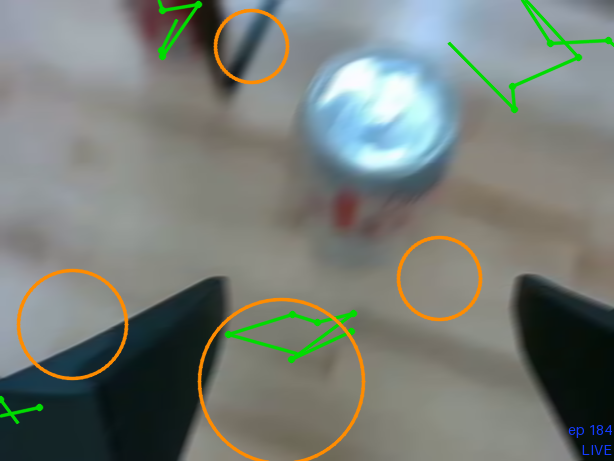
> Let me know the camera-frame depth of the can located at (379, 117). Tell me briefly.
Somewhere near 14.5 centimeters.
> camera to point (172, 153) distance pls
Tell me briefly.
The camera is 28.1 centimeters from point (172, 153).
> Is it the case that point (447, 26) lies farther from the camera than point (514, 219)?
yes
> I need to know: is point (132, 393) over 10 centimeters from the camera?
no
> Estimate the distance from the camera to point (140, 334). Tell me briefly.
It's 7.5 centimeters away.
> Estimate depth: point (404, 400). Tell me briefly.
Roughly 23.4 centimeters.
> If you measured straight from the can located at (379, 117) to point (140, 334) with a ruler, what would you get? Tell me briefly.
roughly 10.6 centimeters
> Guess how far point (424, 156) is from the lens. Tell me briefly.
Close to 14.3 centimeters.
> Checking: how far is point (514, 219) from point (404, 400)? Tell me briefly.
13.5 centimeters
